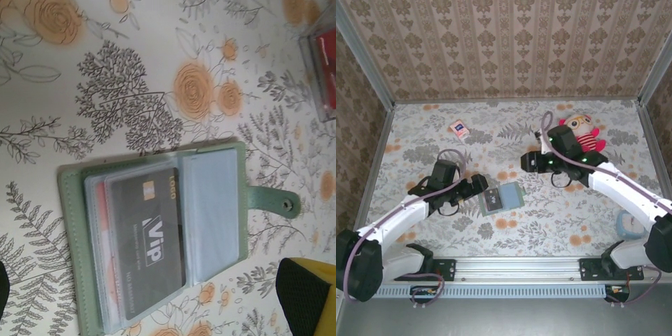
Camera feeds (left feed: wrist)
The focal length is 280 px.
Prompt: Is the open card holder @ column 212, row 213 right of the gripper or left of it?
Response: right

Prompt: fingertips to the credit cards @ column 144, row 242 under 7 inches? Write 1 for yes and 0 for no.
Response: 1

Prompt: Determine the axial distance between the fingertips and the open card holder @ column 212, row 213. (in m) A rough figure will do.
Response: 0.11

